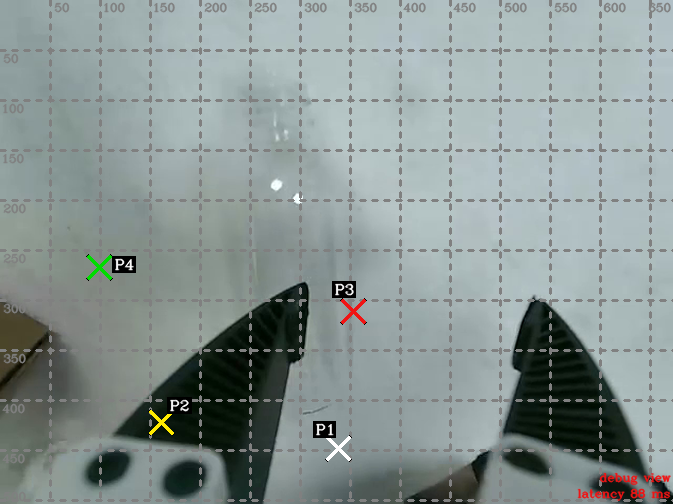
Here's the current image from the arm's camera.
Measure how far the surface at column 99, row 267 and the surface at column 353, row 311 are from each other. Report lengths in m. 0.106
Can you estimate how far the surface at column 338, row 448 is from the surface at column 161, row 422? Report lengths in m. 0.169
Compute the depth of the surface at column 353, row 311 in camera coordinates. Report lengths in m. 0.202
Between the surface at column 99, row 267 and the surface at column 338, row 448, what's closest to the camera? surface at column 99, row 267
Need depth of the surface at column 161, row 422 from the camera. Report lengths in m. 0.085
